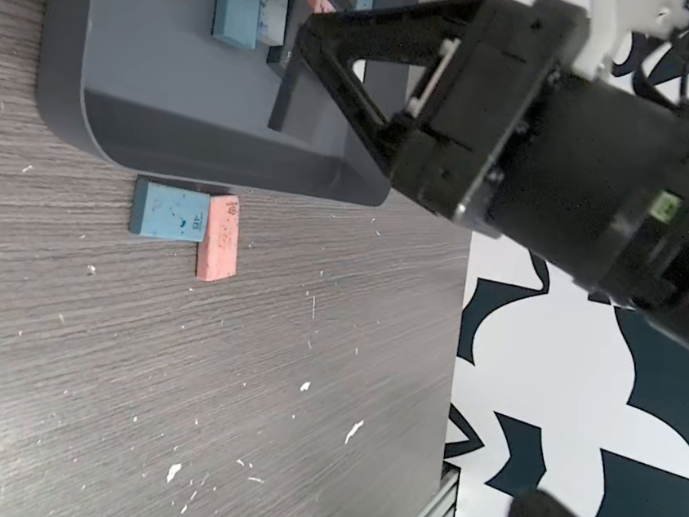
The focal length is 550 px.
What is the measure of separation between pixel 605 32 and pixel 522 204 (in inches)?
2.25

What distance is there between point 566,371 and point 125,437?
637 mm

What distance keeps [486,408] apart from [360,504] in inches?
12.53

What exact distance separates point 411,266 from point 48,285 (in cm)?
41.8

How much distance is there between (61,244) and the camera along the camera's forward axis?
0.711 feet

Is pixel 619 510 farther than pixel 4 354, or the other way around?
pixel 619 510

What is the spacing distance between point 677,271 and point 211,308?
8.81 inches

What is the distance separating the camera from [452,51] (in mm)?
172

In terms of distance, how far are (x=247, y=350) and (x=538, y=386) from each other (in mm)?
545

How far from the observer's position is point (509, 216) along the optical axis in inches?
6.89

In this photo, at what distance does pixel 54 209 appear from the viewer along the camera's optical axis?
0.211 m

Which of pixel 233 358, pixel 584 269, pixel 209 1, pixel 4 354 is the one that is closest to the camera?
pixel 584 269

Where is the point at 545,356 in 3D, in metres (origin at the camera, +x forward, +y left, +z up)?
(0.788, -0.249, -0.114)

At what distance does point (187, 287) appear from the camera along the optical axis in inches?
11.52

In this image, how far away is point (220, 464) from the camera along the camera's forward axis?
346 mm

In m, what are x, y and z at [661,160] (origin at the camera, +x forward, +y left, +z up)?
(0.157, -0.078, 0.024)

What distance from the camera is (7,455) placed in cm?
21.0

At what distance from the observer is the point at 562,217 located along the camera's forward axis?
0.165m

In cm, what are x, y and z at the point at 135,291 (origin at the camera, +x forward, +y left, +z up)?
(26.0, 10.4, -1.6)

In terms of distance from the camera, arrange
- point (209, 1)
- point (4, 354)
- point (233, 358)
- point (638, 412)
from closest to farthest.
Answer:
point (4, 354) → point (209, 1) → point (233, 358) → point (638, 412)

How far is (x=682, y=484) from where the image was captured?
73.8cm

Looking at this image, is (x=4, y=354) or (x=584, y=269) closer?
(x=584, y=269)

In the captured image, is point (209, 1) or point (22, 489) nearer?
point (22, 489)
